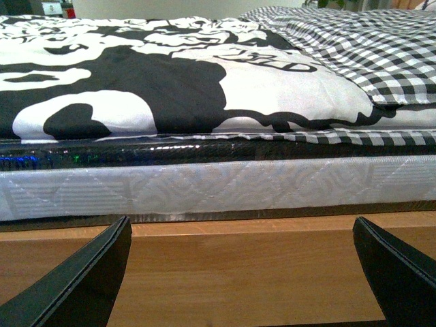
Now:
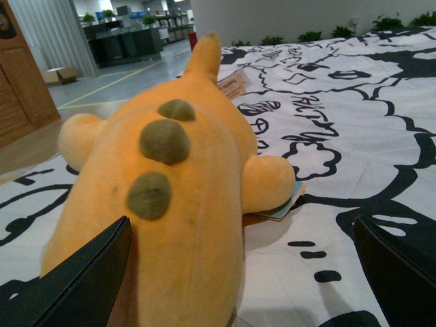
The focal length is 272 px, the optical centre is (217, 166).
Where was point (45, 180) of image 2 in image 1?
out of view
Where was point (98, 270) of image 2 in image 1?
on the gripper
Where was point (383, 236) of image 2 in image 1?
on the gripper
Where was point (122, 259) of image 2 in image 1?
on the gripper
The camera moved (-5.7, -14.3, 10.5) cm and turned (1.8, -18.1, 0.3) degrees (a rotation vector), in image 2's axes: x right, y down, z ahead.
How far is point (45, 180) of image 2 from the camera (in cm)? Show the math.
Same point in image 1: out of view, so can't triangulate
Depth ≈ 32.3 cm
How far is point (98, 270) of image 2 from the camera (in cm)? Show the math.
Same point in image 1: it moves with the camera, so can't triangulate
Depth ≈ 7.8 cm
